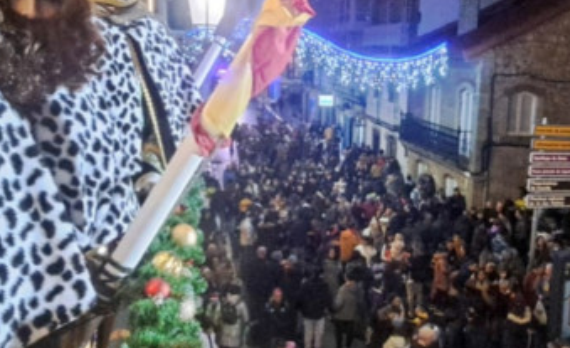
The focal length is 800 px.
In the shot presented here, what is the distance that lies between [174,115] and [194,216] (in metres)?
2.34

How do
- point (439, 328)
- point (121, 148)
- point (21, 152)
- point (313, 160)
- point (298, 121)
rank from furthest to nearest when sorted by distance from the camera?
1. point (298, 121)
2. point (313, 160)
3. point (439, 328)
4. point (121, 148)
5. point (21, 152)

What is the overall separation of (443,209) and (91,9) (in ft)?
43.2

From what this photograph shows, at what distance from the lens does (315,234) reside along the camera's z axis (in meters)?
14.0

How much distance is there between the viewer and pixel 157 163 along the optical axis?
144 inches

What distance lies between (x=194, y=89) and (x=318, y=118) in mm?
45876

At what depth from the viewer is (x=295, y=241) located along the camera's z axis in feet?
45.8

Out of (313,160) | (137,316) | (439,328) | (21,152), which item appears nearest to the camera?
(21,152)

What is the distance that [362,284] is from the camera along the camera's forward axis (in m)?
11.8

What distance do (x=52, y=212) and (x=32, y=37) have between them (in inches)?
29.2

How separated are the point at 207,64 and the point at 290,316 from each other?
709 centimetres

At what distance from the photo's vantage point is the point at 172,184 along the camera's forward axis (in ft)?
9.05

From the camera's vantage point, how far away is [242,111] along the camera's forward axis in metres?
2.89

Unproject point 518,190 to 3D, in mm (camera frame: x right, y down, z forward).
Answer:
(6534, 475, 22186)

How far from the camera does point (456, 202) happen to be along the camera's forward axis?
16317 mm

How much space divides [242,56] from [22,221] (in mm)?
1020

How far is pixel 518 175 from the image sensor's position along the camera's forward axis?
22.1 m

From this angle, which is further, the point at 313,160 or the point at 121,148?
the point at 313,160

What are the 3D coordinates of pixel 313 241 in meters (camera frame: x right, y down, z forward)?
(0.51, 1.18, 14.02)

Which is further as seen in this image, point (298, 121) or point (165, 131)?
point (298, 121)

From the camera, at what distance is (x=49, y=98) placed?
2.87 m

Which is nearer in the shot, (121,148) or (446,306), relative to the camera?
(121,148)

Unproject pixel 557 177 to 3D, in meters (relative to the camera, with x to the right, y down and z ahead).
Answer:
(4.34, 0.06, 12.63)
